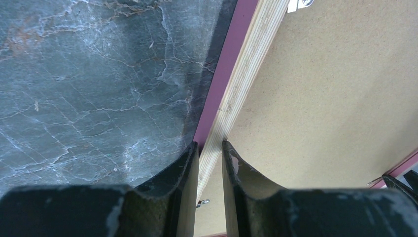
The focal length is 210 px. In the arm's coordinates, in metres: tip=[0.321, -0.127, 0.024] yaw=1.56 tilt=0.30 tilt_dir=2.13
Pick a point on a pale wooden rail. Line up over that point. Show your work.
Pale wooden rail: pixel (246, 64)
Spot straight below the gripper: (209, 143)
Offset right in the image ≈ 0.022 m
Offset up in the image ≈ 0.058 m
Image right, in the arm's axes = (cos(yaw), sin(yaw)) = (cos(1.56), sin(1.56)) = (0.011, 1.000)
Image up, in the arm's axes = (-sin(yaw), cos(yaw)) = (-1.000, 0.011)
Move = offset right × image right + offset up × image up = 0.022 × (0.011, 1.000) + 0.058 × (-1.000, 0.011) = (-0.058, 0.023) m
Target = tip + move = (0.321, -0.127) + (-0.058, 0.023) = (0.263, -0.104) m
Distance to move = √((-0.058)² + 0.023²) = 0.062 m
Already lined up (within 0.02 m)? 0.062 ≥ 0.02, so no
